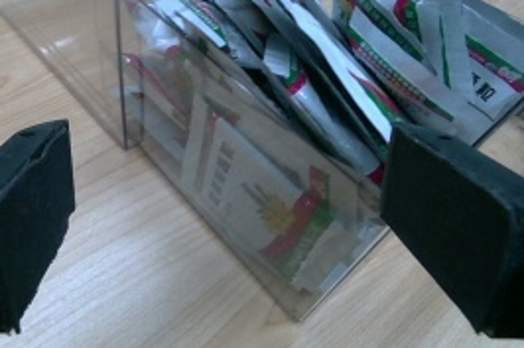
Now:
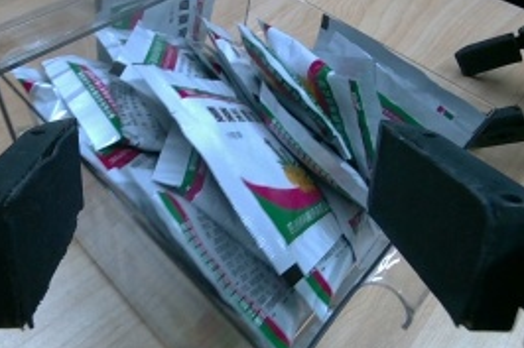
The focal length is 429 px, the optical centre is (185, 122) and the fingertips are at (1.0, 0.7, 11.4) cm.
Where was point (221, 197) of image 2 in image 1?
[322, 93]
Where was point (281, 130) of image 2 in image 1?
[370, 52]
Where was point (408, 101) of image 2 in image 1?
[491, 35]
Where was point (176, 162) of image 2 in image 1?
[281, 59]
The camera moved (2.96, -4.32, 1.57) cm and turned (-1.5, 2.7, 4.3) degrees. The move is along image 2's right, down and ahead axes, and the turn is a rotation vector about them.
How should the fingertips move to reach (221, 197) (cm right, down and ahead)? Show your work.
Match in image 1: (322, 93)
Lens distortion: small
Corrected for the turn = (322, 93) rotated by (1.5, -2.7, -4.3) degrees = (297, 73)
Parallax in y = 73 − 197 = -124 px
Pixels from centre = 73 − 122 = -49 px
Depth = (focal length × move down − pixels from centre × move ahead) ÷ parallax = (429 × (-4.32) − (-49) × 1.57) ÷ (-124) = (-1853.28 − (-76.93)) ÷ (-124) = -1776.35 ÷ (-124) = 14.3 cm
Right of the camera = (x − centre x) × depth ÷ focal length = (221 − 185) × 14.3 ÷ 429 = 1.2 cm
Down from the camera = (y − centre y) × depth ÷ focal length = (197 − 122) × 14.3 ÷ 429 = 2.5 cm
Offset = (right, down, depth) − fingertips = (1.2, 2.5, 14.3) − (1.0, 0.7, 11.4) = (0.2, 1.8, 2.9) cm
Between the fingers? no
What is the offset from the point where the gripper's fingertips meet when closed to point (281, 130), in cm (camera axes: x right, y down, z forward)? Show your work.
Match in image 1: (370, 52)
Lens distortion: small
Corrected for the turn = (370, 52) rotated by (1.5, -2.7, -4.3) degrees = (341, 29)
Parallax in y = 29 − 130 = -101 px
Pixels from centre = 29 − 122 = -93 px
Depth = (focal length × move down − pixels from centre × move ahead) ÷ parallax = (429 × (-4.32) − (-93) × 1.57) ÷ (-101) = (-1853.28 − (-146.01)) ÷ (-101) = -1707.27 ÷ (-101) = 16.9 cm
Right of the camera = (x − centre x) × depth ÷ focal length = (281 − 185) × 16.9 ÷ 429 = 3.8 cm
Down from the camera = (y − centre y) × depth ÷ focal length = (130 − 122) × 16.9 ÷ 429 = 0.3 cm
Offset = (right, down, depth) − fingertips = (3.8, 0.3, 16.9) − (1.0, 0.7, 11.4) = (2.8, -0.4, 5.5) cm
Between the fingers? no
